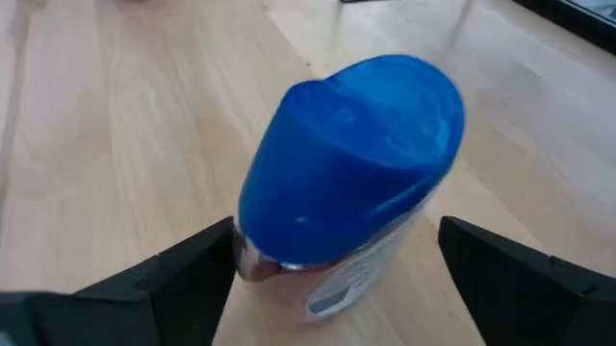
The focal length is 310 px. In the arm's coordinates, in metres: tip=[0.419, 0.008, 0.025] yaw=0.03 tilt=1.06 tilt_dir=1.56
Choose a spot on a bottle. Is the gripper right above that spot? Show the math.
Bottle: at (318, 241)
Where the gripper would land: (327, 270)
Offset right in the image ≈ -0.010 m
Offset up in the image ≈ -0.020 m (measured in the arm's xy plane; from this camera angle, the point appears above the landing spot)
Image right, in the arm's axes = (cos(yaw), sin(yaw)) = (cos(0.03), sin(0.03)) = (1.000, 0.030)
Image up, in the arm's axes = (-sin(yaw), cos(yaw)) = (-0.030, 1.000)
Move = offset right × image right + offset up × image up = -0.010 × (1.000, 0.030) + (-0.020) × (-0.030, 1.000) = (-0.009, -0.020) m
Target = tip + move = (0.419, 0.008) + (-0.009, -0.020) = (0.410, -0.012) m
Distance to move = √((-0.009)² + (-0.020)²) = 0.022 m
Lined up (within 0.02 m)? 0.022 ≥ 0.02, so no
